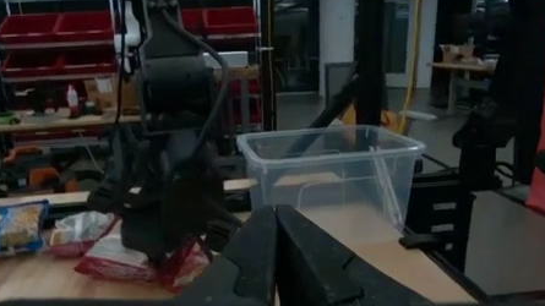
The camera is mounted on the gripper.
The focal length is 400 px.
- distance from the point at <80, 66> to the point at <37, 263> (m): 3.4
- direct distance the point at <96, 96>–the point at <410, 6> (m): 3.6
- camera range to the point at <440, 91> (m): 5.5
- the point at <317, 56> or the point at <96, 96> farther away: point at <317, 56>
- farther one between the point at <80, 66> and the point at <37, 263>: point at <80, 66>
